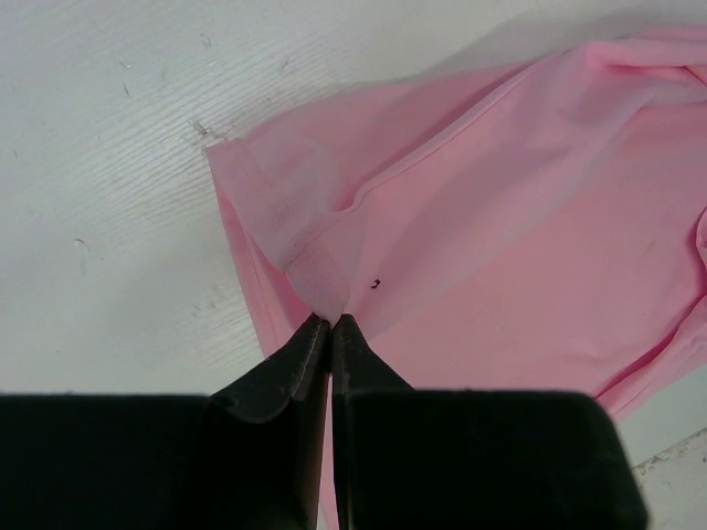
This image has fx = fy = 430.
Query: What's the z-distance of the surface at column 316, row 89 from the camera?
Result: Approx. 246 mm.
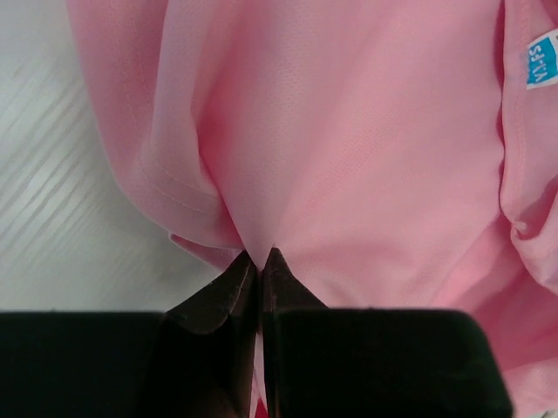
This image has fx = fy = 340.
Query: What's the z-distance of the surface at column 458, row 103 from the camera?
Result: Approx. 170 mm.
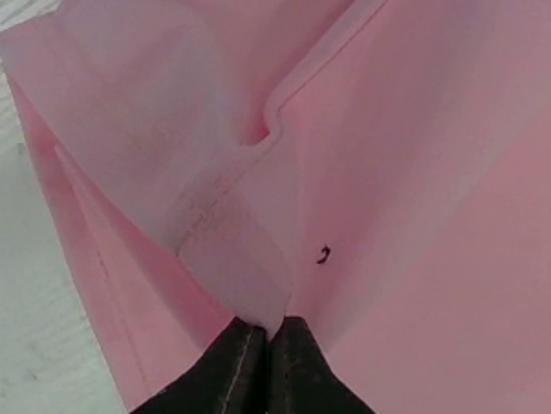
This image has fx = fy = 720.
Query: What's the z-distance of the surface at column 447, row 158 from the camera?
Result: Approx. 254 mm.
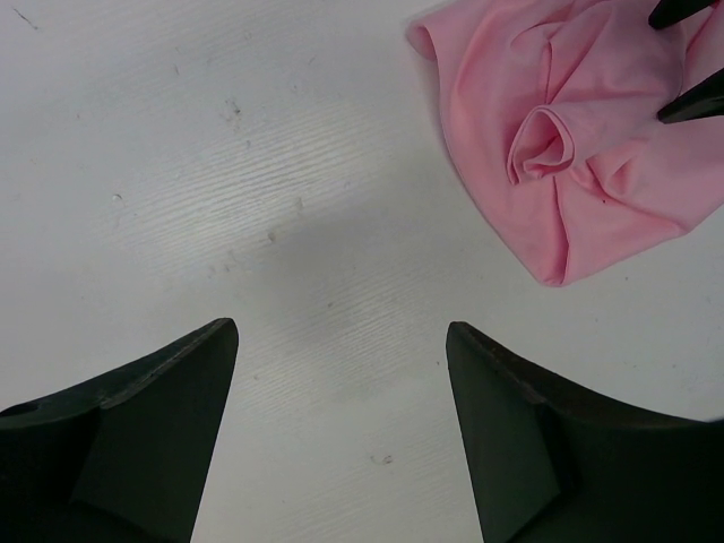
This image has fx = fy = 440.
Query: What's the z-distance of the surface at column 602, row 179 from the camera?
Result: Approx. 311 mm.
